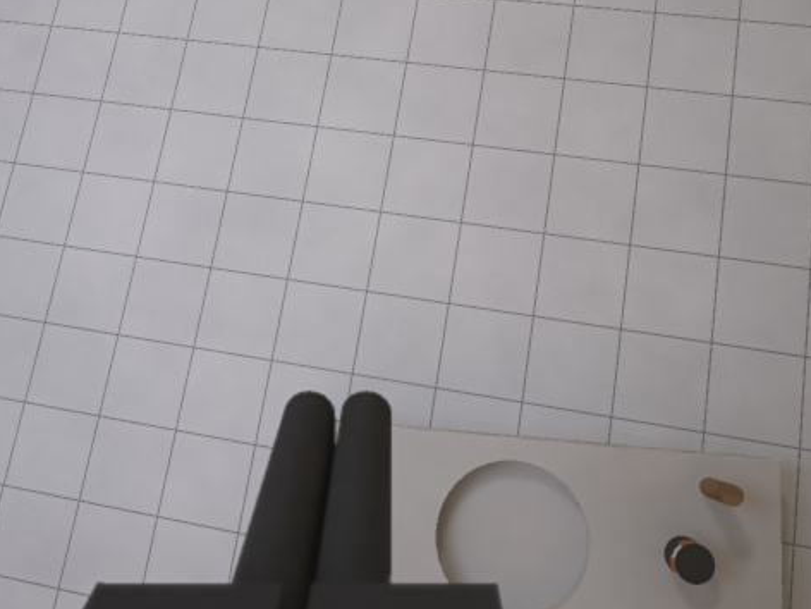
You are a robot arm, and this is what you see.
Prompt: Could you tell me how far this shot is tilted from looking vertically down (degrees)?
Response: approx. 10 degrees

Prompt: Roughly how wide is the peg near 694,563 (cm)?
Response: approx. 1.2 cm

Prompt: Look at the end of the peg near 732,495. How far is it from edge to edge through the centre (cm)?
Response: approx. 0.6 cm

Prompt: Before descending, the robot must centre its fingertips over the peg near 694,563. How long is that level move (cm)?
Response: approx. 9.6 cm

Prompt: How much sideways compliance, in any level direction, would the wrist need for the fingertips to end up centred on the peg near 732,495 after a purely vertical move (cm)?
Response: approx. 9.9 cm

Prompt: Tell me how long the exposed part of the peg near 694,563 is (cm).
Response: approx. 1.2 cm

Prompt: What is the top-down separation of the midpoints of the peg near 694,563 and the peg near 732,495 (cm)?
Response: approx. 2.3 cm

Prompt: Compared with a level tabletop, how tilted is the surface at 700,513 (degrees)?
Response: approx. 0 degrees

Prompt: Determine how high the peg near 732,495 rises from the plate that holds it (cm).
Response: approx. 2.2 cm

